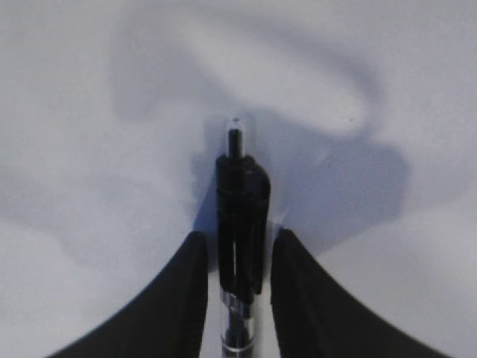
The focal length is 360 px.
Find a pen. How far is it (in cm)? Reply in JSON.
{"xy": [242, 180], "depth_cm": 10.3}
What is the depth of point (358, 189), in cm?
11.2
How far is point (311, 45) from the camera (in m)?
0.10
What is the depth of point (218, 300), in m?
0.13
